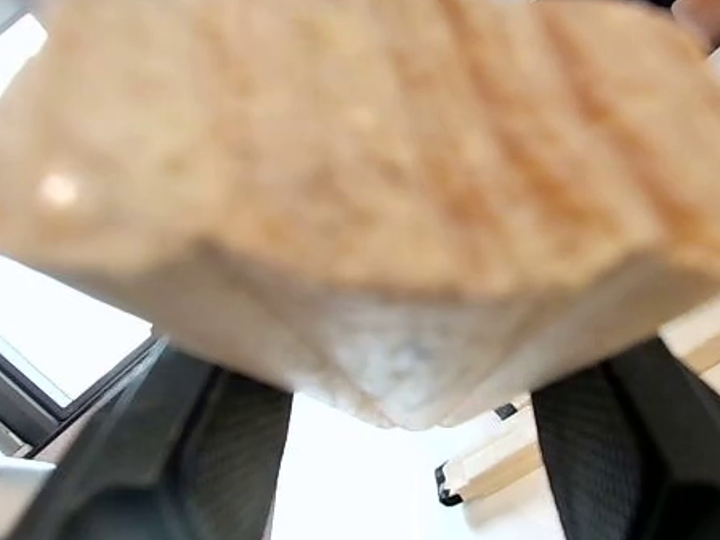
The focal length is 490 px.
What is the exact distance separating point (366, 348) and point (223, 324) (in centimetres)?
1.8

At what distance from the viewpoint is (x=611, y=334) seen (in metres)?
0.060

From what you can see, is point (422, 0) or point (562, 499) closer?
point (422, 0)

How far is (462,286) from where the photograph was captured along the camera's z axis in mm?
48

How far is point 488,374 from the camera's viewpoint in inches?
2.72

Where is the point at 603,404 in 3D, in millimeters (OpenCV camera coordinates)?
(32, 18, 63)

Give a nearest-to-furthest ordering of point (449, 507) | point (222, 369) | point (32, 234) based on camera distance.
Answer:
point (32, 234), point (222, 369), point (449, 507)

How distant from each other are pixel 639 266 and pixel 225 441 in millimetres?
55

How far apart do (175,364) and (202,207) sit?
3.0 centimetres

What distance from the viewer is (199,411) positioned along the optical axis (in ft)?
0.207

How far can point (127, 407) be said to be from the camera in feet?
0.209

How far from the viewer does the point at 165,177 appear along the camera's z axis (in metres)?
0.047

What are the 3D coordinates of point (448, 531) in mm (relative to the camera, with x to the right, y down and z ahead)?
(62, 182, 341)

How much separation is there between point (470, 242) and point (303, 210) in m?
0.017

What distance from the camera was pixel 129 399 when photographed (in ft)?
0.212

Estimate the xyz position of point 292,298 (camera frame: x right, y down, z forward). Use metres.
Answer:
(-0.007, 0.003, 0.053)

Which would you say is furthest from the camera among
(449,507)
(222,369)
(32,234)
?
(449,507)

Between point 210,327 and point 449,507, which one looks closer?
point 210,327

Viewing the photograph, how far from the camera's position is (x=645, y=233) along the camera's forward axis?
0.046 meters

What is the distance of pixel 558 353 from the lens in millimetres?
64

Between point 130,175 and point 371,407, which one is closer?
point 130,175

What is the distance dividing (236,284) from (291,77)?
22mm
